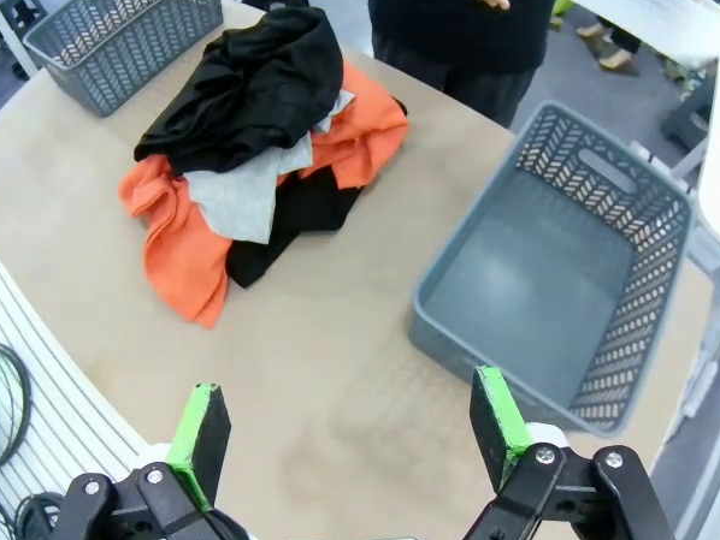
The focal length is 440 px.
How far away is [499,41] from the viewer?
62.6cm

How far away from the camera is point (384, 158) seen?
49.5cm

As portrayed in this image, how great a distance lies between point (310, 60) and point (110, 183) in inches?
13.12

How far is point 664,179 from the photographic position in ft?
1.34

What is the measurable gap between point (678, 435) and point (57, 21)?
209.9 cm

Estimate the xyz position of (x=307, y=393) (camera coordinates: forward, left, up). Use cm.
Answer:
(44.1, 5.5, -12.8)

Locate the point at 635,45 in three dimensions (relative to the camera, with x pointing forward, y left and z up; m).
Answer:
(1.795, -1.464, 1.210)

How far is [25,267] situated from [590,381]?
730 millimetres

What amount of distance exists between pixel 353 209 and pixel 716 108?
83.0 centimetres

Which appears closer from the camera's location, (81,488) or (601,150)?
(81,488)

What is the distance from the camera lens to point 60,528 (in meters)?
0.07

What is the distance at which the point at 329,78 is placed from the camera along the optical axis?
1.364 feet

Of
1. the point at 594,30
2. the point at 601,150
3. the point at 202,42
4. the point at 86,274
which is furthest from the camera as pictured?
the point at 594,30

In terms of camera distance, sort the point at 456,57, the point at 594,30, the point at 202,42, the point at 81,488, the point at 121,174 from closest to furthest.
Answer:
1. the point at 81,488
2. the point at 121,174
3. the point at 202,42
4. the point at 456,57
5. the point at 594,30

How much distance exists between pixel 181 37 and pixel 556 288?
2.200 feet

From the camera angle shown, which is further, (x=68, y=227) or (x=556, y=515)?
(x=68, y=227)

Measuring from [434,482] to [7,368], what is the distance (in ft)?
2.30

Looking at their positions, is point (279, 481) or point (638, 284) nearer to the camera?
point (279, 481)

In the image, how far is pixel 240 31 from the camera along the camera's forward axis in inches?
16.71

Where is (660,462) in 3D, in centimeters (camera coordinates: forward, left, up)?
(118.7, -106.2, -68.5)

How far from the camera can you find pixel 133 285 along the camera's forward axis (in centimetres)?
48.0

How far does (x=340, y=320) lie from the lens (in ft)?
1.54

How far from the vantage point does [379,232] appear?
20.09 inches
